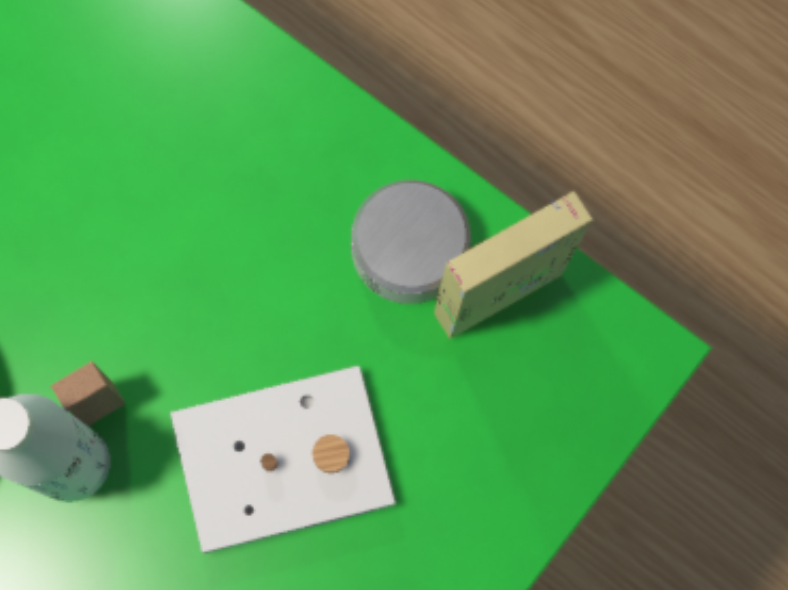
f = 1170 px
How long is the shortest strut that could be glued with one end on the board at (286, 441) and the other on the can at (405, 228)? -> Approximately 2.2 inches
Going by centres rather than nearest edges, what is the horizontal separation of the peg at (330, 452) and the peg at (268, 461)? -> Approximately 1.7 inches
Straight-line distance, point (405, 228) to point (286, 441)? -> Approximately 6.8 inches
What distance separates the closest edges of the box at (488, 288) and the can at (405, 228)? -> Approximately 0.3 inches
